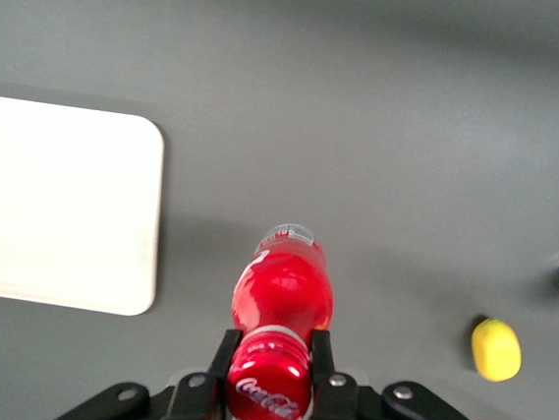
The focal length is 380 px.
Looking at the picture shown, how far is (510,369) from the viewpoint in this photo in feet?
1.44

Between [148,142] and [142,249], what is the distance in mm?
137

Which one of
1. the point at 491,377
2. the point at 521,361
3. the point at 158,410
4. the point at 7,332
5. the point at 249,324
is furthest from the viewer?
the point at 7,332

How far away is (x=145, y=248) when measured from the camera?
0.49m

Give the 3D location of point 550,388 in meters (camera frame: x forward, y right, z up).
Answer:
(0.492, 0.371, -0.244)

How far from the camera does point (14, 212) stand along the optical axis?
0.50 m

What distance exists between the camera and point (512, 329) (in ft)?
1.58

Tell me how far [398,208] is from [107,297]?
398 millimetres

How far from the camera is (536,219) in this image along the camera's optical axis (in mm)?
456

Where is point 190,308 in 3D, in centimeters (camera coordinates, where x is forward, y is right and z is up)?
(50.6, -11.9, -13.1)

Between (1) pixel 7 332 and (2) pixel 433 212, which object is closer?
(2) pixel 433 212

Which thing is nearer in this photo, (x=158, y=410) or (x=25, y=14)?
(x=158, y=410)

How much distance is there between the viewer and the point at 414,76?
43.9cm

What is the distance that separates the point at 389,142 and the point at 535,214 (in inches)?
8.12

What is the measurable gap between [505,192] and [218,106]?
0.36 metres

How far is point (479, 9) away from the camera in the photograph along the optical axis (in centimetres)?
42.2

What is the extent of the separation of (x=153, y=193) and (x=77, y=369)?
28.1cm

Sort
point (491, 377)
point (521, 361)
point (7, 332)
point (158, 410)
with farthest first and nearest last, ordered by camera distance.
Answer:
point (7, 332) → point (521, 361) → point (491, 377) → point (158, 410)

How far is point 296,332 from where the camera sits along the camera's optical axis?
0.499ft

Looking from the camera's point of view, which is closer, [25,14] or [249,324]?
[249,324]

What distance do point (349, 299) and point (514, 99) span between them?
12.34 inches

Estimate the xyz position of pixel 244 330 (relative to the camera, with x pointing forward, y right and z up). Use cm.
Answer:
(15.9, -1.5, -5.1)

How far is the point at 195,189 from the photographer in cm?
47.9
